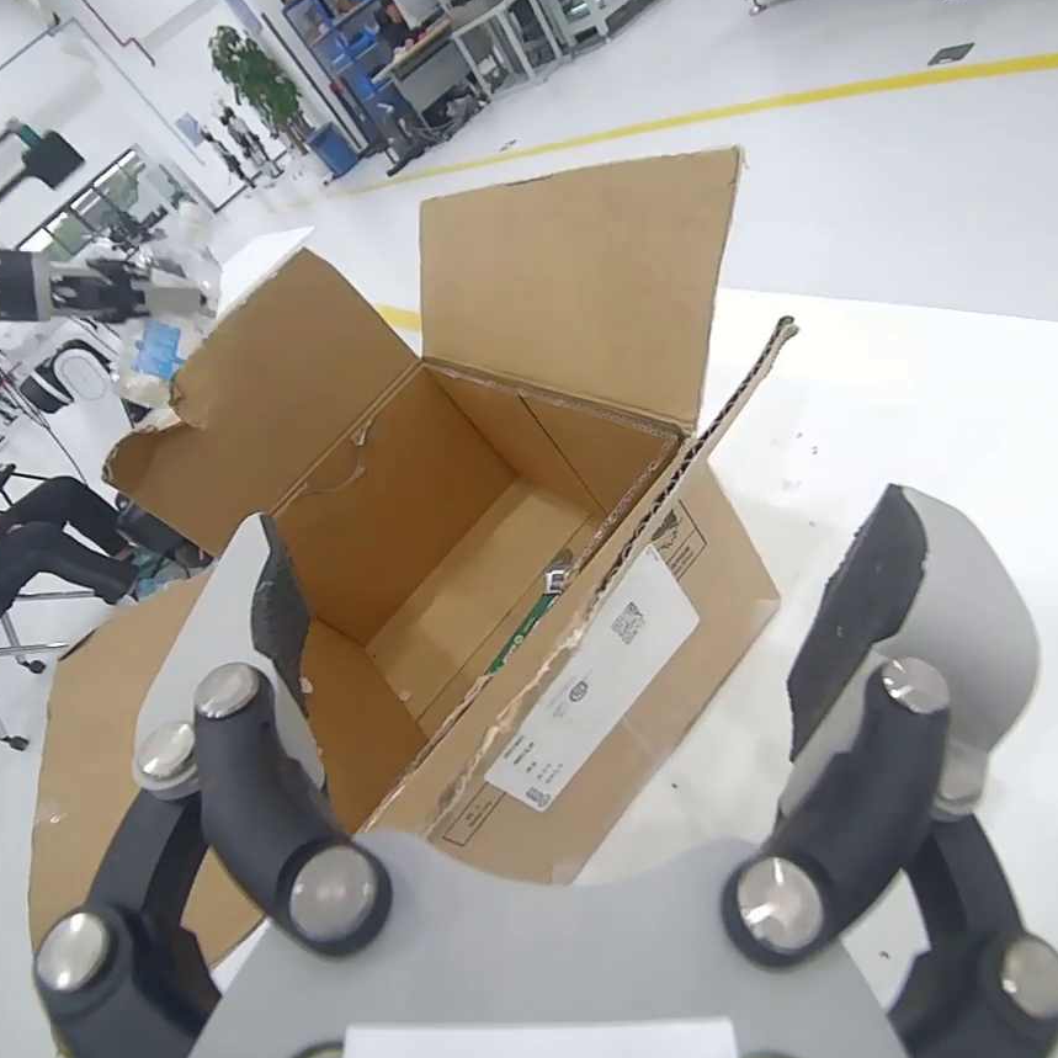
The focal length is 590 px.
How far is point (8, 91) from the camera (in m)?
5.251
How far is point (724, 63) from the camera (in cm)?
275.8
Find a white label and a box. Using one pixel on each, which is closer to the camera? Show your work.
White label: pixel (644, 618), depth ≈ 29.6 cm
Box: pixel (425, 488), depth ≈ 54.5 cm
Compare the depths: 29.6 < 54.5
Closer to the camera: white label
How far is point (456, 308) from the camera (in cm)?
43.5
